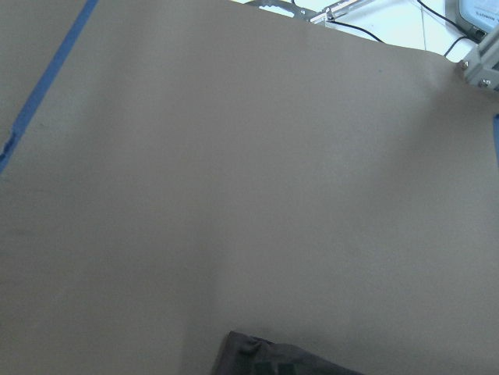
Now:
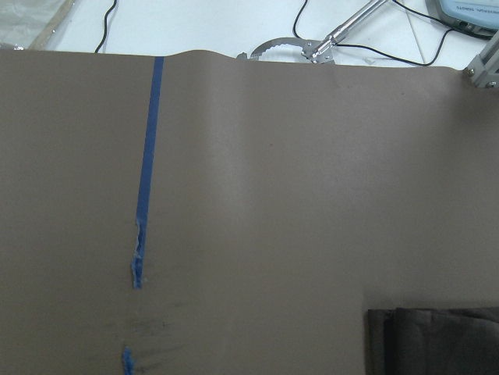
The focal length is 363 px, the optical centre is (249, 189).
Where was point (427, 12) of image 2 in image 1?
[444, 14]
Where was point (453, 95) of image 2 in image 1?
[438, 85]
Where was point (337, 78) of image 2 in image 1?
[309, 36]
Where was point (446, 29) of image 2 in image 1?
[460, 35]
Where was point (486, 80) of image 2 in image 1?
[479, 76]
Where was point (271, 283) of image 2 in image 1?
[148, 235]
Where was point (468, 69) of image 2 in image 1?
[463, 61]
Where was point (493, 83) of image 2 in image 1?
[488, 83]
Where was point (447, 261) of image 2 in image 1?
[373, 262]
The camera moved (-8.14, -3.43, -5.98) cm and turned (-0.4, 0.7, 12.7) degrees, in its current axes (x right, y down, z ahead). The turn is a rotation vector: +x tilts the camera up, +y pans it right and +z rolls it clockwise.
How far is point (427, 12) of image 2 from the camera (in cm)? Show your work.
Same point in image 1: (444, 14)
Lens distortion: small
With the camera's turn undone = (444, 14) rotated by (0.4, -0.7, -12.7) degrees = (396, -26)
Shift in y = -26 − 12 = -38 px
Pixels from centre = -26 − 189 = -215 px
Depth = (focal length × move down − pixels from centre × move ahead) ÷ shift = (363 × (-3.43) − (-215) × (-5.98)) ÷ (-38) = (-1245.09 − 1285.7) ÷ (-38) = -2530.79 ÷ (-38) = 66.6 cm
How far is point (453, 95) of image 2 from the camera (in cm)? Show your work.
Same point in image 1: (438, 85)
Lens distortion: small
With the camera's turn undone = (438, 85) rotated by (0.4, -0.7, -12.7) degrees = (405, 44)
Shift in y = 44 − 95 = -51 px
Pixels from centre = 44 − 189 = -145 px
Depth = (focal length × move down − pixels from centre × move ahead) ÷ shift = (363 × (-3.43) − (-145) × (-5.98)) ÷ (-51) = (-1245.09 − 867.1) ÷ (-51) = -2112.19 ÷ (-51) = 41.4 cm
